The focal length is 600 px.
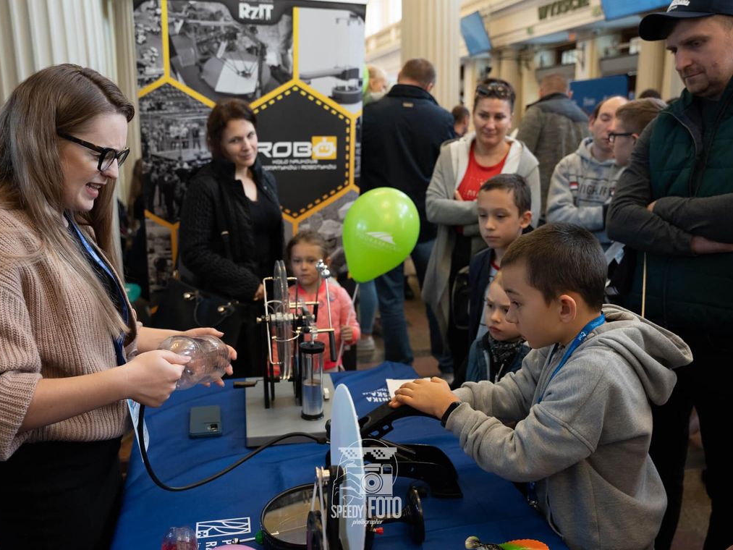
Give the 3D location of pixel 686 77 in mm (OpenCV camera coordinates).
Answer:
(885, -548, 1668)

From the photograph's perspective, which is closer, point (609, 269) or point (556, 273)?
point (556, 273)

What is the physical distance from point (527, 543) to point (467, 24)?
1341 centimetres

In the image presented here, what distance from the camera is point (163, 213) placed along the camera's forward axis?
333 centimetres

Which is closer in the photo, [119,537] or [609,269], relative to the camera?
[119,537]

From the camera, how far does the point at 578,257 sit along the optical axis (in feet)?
4.11

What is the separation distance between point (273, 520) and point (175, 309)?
1642 millimetres

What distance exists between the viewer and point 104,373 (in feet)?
3.50

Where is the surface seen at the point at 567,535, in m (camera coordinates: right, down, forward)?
(0.40, 0.51, 1.19)

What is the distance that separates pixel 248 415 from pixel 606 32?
34.6 ft

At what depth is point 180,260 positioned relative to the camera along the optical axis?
2.90m

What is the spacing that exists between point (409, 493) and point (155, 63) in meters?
2.77

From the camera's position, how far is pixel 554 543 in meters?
1.13

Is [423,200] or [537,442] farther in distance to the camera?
[423,200]

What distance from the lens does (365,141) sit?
3746mm

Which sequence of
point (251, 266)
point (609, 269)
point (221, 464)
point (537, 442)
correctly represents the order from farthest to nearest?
point (251, 266)
point (609, 269)
point (221, 464)
point (537, 442)

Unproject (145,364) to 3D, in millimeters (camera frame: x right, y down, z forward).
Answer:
(-400, 162, 1094)

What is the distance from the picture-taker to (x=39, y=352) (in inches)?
42.5

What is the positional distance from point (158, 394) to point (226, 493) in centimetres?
32

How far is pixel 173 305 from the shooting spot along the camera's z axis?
8.67 feet

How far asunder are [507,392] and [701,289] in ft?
2.21

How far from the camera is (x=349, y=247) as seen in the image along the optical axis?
2877 millimetres

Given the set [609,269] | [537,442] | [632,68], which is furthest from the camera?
[632,68]
